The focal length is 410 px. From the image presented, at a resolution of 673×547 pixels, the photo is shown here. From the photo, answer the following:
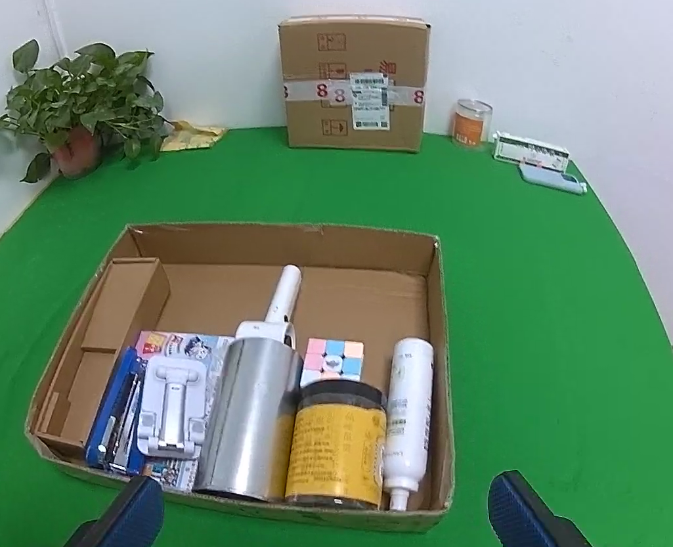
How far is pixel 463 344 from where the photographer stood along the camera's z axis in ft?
1.615

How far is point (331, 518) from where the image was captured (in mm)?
312

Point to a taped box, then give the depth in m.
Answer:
(352,92), 0.759 m

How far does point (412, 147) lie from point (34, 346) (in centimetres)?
79.8

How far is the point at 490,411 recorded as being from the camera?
426 millimetres

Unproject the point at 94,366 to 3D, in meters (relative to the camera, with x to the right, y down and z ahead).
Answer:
(-0.289, 0.099, 0.412)

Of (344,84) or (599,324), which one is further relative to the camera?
(344,84)

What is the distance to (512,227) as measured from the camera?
0.665 m

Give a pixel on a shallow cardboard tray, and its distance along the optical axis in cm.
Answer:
(444, 363), 39.7 cm

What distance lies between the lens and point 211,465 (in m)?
0.317

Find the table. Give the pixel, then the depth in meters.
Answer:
(519, 310), 0.533 meters

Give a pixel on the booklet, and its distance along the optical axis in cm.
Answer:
(191, 347), 44.0 cm

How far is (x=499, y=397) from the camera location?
43.9 cm

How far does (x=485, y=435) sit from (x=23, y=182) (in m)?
1.129

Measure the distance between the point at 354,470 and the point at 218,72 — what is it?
902 millimetres

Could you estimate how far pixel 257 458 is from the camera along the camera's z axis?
0.310 m

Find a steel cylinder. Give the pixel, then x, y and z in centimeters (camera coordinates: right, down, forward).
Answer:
(251, 422), at (-7.5, 12.8, 33.1)

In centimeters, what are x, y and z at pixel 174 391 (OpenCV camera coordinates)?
(-17.2, 12.0, 39.4)

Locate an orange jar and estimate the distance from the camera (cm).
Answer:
(471, 124), 82.4 cm

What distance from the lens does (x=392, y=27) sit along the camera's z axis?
0.655 metres

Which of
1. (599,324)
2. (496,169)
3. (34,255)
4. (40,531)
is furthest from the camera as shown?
(496,169)

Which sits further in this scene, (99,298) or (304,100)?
(304,100)

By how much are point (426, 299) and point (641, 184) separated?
2.778 feet
